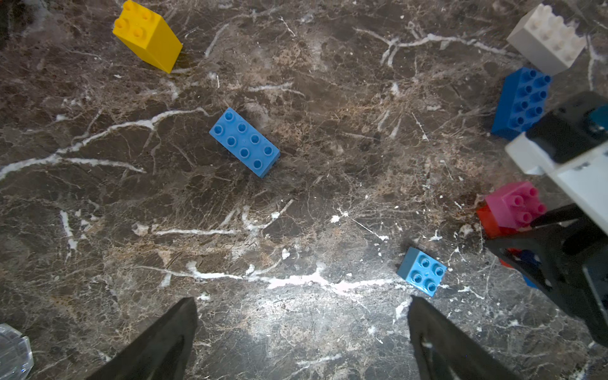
**Give the sideways, vertical and forward/back distances from the fingertips to the yellow brick at (142, 29).
[A] 5.4in to the left, 4.8in up, 6.3in forward
[B] 5.4in to the left, 4.8in down, 6.3in forward
[C] 5.4in to the right, 4.8in up, 6.3in forward
[D] 5.4in to the right, 4.8in down, 6.3in forward**
A

**In which lateral direction, left or right, does the white brick at (545, 41) sit relative to the gripper?
[A] right
[B] left**
A

**What translation, sideways and vertical only, points the jaws at the small blue brick at (235, 133)?
[A] 2.5in to the left, 1.6in up
[B] 2.5in to the left, 1.6in down
[C] 2.5in to the right, 1.6in down
[D] 2.5in to the right, 1.6in up**
A

**In the approach direction, what's the distance between the fingertips and the white brick at (545, 41)?
[A] 11.2in
[B] 15.7in
[C] 22.1in
[D] 7.9in**
D

